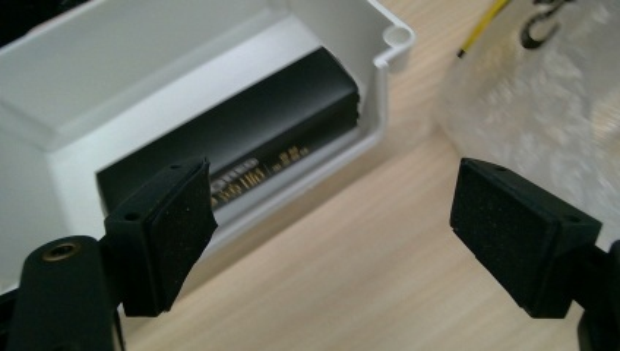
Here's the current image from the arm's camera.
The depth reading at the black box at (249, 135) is 22.1 cm.
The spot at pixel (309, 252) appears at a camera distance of 23.0 cm.
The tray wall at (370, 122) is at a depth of 23.5 cm.
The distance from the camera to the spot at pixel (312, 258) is 22.9 cm.
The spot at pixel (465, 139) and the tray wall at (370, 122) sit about 8.1 cm from each other.
